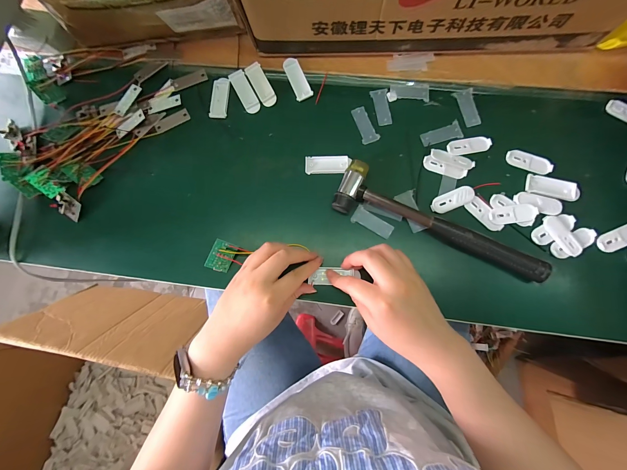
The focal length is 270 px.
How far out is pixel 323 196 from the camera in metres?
0.327

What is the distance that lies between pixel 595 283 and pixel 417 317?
8.71 inches

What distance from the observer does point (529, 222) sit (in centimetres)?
30.5

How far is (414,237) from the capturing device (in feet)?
1.031

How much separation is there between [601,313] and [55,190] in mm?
647

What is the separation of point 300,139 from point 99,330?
0.626m

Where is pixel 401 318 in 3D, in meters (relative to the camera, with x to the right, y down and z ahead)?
(0.081, 0.077, 0.251)

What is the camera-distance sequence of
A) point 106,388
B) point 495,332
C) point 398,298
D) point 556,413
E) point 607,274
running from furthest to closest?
point 495,332 > point 106,388 > point 556,413 > point 607,274 > point 398,298

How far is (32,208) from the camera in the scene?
340mm

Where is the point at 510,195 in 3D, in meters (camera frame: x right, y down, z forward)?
(0.226, -0.046, 0.314)

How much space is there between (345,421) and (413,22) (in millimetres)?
421

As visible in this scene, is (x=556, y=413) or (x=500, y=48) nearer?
(x=500, y=48)

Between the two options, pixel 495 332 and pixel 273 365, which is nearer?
pixel 273 365

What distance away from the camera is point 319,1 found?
0.907 ft

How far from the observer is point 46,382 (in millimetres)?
740

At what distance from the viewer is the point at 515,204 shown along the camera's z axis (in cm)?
30.8

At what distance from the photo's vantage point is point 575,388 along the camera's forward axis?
0.731 meters

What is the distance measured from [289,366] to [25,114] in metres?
0.540

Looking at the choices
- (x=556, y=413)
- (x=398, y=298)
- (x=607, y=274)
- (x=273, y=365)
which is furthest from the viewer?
(x=556, y=413)

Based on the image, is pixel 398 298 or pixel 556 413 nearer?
pixel 398 298

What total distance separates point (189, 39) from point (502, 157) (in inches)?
16.60

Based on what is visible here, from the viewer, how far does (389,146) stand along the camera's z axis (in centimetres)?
33.2

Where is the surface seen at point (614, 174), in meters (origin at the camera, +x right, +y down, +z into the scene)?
(0.347, -0.070, 0.317)
